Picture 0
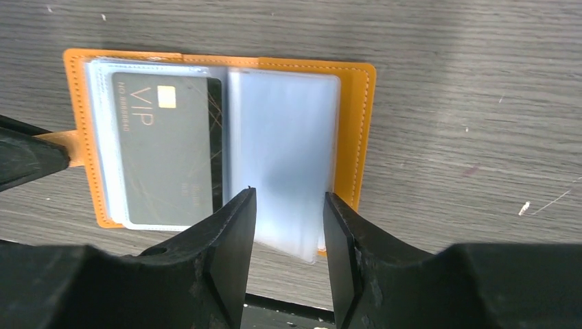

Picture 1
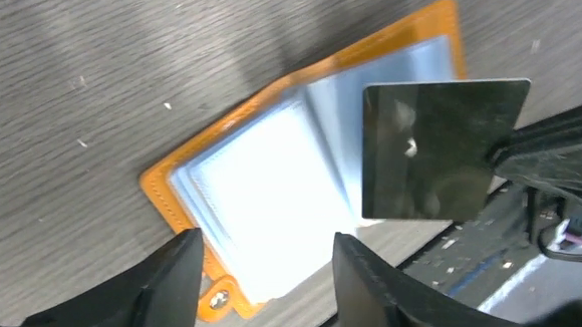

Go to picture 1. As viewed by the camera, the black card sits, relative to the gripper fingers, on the right.
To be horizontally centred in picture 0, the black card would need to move right.
